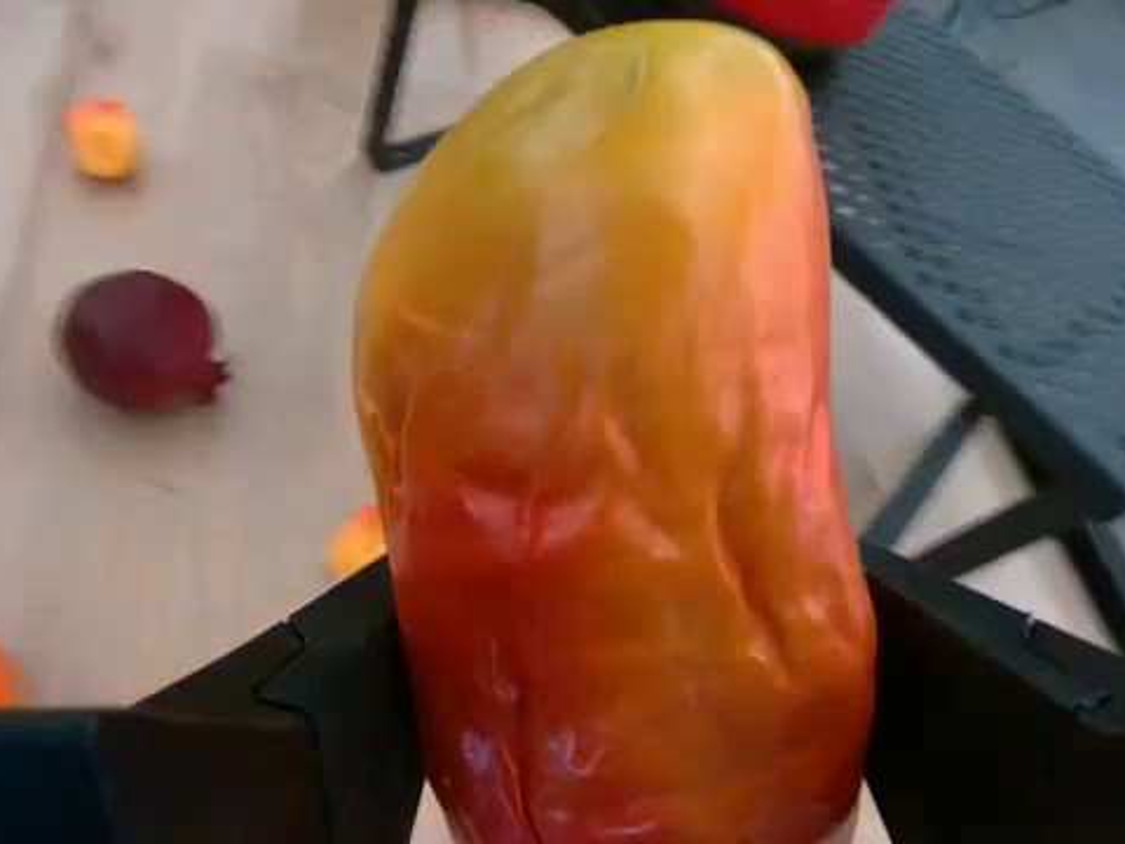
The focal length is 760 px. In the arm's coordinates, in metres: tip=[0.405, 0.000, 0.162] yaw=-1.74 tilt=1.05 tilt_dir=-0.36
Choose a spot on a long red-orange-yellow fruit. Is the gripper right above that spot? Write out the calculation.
Long red-orange-yellow fruit: at (608, 446)
Going straight down, the gripper lands at: (623, 556)
Gap right in the image ≈ -0.019 m
Gap up in the image ≈ -0.012 m (measured in the arm's xy plane; from this camera angle, the point appears above the landing spot)
Image right, in the arm's axes = (cos(yaw), sin(yaw)) = (cos(-1.74), sin(-1.74)) = (-0.168, -0.986)
Image up, in the arm's axes = (-sin(yaw), cos(yaw)) = (0.986, -0.168)
Move = gap right · image right + gap up · image up = -0.019 · (-0.168, -0.986) + (-0.012) · (0.986, -0.168) = (-0.009, 0.021) m
New position = tip + move = (0.405, 0.000) + (-0.009, 0.021) = (0.396, 0.021) m
Length of the move = √((-0.009)² + 0.021²) = 0.023 m
Lined up (within 0.02 m)? 0.023 ≥ 0.02, so no
